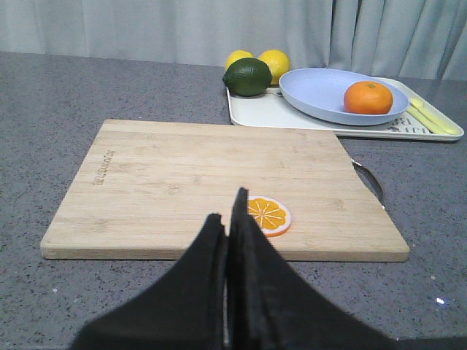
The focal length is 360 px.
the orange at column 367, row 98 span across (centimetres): 7
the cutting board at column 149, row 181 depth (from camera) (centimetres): 39
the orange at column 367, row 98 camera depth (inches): 22
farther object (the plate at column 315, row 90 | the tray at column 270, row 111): plate
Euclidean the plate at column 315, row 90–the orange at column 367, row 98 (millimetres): 169
